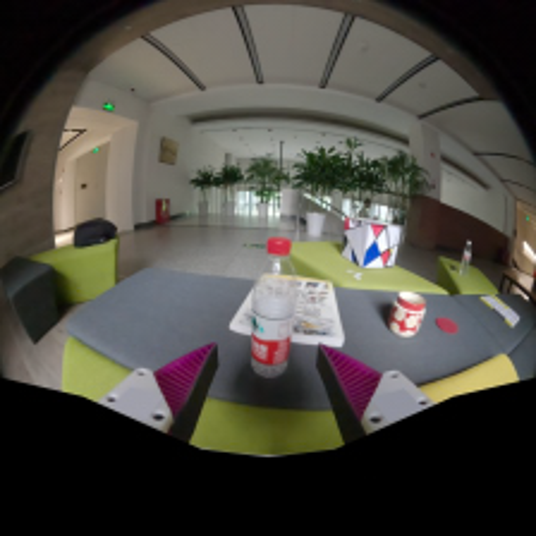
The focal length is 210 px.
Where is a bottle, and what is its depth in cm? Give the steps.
Position in the image: (273, 293)
Opposite edges: (252, 307), (293, 307)
Size in pixels = 293 - 252 = 41 px
Physical size: about 5.6 cm
Distance = focal length * physical size / size in pixels = 210 * 5.6 / 41 = 28.7 cm
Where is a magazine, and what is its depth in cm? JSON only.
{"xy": [317, 319], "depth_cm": 47.5}
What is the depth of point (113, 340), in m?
0.336
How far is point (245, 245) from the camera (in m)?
2.847
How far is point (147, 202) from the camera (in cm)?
400.6
